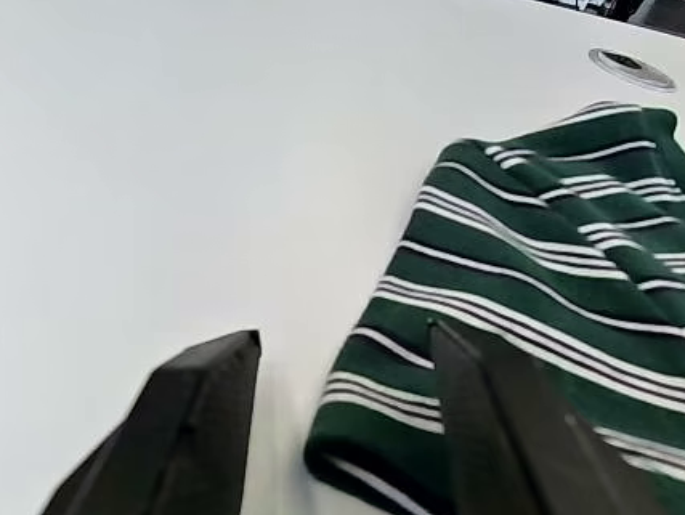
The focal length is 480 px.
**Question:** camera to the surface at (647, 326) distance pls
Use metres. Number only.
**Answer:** 0.149

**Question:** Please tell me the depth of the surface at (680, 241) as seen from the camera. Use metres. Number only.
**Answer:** 0.204

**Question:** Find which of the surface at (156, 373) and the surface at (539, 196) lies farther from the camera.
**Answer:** surface at (539, 196)

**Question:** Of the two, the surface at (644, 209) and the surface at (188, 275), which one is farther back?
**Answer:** surface at (644, 209)

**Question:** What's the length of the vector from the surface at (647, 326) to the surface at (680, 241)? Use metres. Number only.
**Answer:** 0.074

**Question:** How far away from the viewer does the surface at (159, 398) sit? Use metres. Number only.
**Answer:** 0.065

